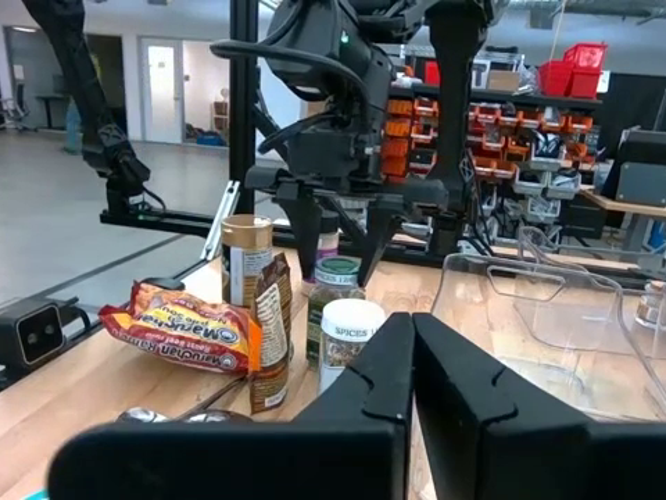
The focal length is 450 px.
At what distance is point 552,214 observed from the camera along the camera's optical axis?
2173mm

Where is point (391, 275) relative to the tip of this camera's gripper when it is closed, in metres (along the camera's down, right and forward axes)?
(0.022, 0.076, 0.597)

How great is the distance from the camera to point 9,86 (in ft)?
15.71

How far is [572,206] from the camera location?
2338mm

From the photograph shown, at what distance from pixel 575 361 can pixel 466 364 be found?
1.589ft

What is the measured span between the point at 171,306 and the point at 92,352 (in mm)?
86

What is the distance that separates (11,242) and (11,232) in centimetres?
22.6

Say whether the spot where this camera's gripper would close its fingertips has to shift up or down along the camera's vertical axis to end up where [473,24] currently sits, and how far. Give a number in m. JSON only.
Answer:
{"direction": "up", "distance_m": 0.317}

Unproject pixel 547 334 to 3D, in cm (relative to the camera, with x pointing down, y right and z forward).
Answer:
(10.5, 26.8, 53.5)

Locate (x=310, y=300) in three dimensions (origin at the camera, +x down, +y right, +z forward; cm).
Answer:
(4.6, -2.0, 40.7)

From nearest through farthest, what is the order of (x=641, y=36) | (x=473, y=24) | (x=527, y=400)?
1. (x=527, y=400)
2. (x=473, y=24)
3. (x=641, y=36)

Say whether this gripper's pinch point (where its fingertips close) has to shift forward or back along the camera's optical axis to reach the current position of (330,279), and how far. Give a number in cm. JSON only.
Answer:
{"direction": "forward", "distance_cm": 29.0}

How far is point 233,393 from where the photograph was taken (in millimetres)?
396

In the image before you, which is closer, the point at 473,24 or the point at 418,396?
the point at 418,396

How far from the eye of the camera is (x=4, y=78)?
476.7 centimetres

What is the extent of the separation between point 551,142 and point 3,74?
17.413 ft

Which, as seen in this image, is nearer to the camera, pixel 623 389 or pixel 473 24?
pixel 623 389

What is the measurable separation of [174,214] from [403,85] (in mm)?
1993

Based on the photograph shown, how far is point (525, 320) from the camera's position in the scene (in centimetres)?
57.3

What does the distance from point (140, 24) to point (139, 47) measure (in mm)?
228

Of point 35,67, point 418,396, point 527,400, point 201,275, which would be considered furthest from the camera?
point 35,67

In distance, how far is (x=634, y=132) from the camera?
1974 millimetres

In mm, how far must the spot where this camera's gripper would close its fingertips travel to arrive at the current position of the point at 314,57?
258

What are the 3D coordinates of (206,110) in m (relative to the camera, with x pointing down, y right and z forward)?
(-1.521, -1.371, 4.961)

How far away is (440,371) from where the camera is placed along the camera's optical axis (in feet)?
0.24

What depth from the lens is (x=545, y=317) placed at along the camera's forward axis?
582 millimetres

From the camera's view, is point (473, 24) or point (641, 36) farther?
point (641, 36)
